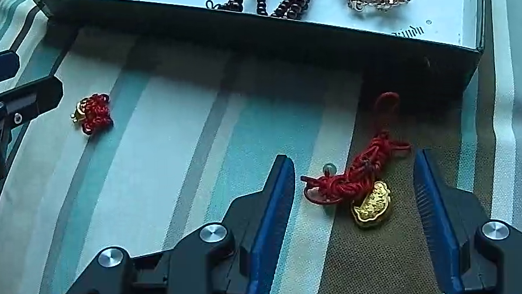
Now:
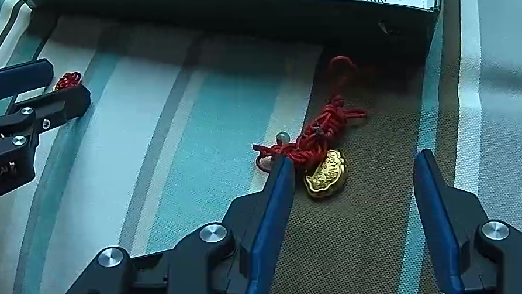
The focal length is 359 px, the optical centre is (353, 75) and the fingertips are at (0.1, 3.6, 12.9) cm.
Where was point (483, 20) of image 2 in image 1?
[514, 53]
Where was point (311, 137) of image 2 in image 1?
[360, 170]
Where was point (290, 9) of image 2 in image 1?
[331, 39]
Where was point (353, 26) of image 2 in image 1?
[394, 57]
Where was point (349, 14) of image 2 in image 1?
[391, 47]
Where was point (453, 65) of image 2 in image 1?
[489, 100]
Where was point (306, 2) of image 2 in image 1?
[349, 33]
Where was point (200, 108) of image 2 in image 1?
[240, 133]
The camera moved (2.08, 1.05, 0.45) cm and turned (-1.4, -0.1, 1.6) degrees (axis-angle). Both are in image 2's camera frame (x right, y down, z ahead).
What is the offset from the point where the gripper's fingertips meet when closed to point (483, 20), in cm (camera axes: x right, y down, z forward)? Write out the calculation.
In image 1: (514, 53)
Lens distortion: too large to triangulate
Estimated depth ≈ 18.3 cm
Right of the camera ≈ 7.0 cm
Down from the camera ≈ -3.0 cm
Offset = (right, down, depth) − fingertips = (7.0, -3.0, 18.3) − (0.1, 3.6, 12.9) = (6.9, -6.6, 5.4) cm
Between the fingers? no
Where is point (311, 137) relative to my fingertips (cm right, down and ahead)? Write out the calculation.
In image 1: (360, 170)
Lens distortion: small
Without the rotation = (360, 170) rotated by (1.4, 0.1, -1.6) degrees = (363, 160)
Disparity in x = 363 − 311 = 52 px
Pixels from centre = 363 − 353 = 10 px
Depth = (focal length × move right − pixels from centre × move ahead) / disparity = (359 × 2.08 − 10 × 0.45) / 52 = (746.72 − 4.5) / 52 = 742.22 / 52 = 14.3 cm
Right of the camera = (x − centre x) × depth / focal length = (311 − 353) × 14.3 / 359 = -1.7 cm
Down from the camera = (y − centre y) × depth / focal length = (137 − 75) × 14.3 / 359 = 2.5 cm
Offset = (right, down, depth) − fingertips = (-1.7, 2.5, 14.3) − (0.1, 3.6, 12.9) = (-1.8, -1.1, 1.4) cm
Between the fingers? no
